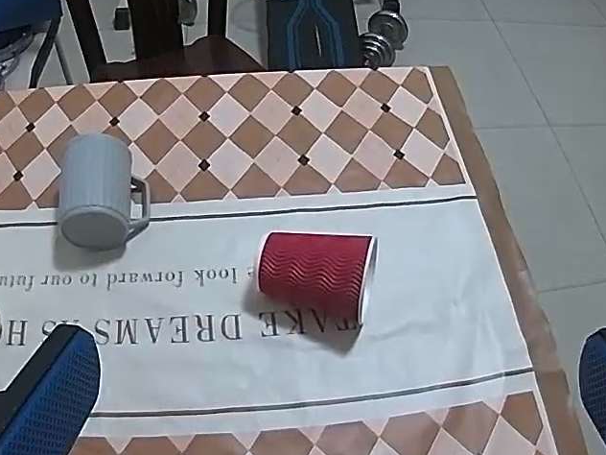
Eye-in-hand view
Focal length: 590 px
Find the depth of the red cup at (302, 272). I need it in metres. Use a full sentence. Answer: The red cup at (302, 272) is at a depth of 0.560 metres.
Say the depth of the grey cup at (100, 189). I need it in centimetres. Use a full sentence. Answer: Relative to the camera, the grey cup at (100, 189) sits at a depth of 59.0 centimetres.
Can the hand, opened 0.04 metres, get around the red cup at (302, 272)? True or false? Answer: False.
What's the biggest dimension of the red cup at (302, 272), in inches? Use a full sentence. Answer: From one end to the other, the red cup at (302, 272) is roughly 4.4 inches.
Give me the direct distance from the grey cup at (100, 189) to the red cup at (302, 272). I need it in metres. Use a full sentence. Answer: The vector from the grey cup at (100, 189) to the red cup at (302, 272) has a length of 0.233 metres.
